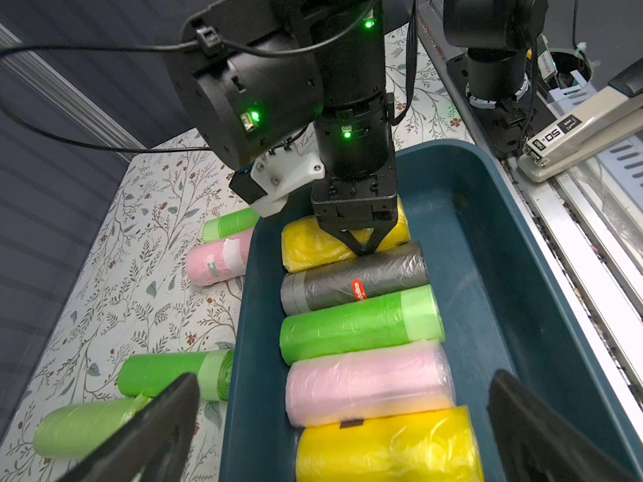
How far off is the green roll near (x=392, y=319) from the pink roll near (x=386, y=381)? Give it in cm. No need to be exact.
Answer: about 4 cm
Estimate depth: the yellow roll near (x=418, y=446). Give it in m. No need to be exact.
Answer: about 0.19 m
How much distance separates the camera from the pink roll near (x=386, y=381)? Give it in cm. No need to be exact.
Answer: about 21 cm
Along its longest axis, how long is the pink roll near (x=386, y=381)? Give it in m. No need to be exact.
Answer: about 0.13 m
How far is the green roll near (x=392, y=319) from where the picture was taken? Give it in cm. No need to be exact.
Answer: about 24 cm
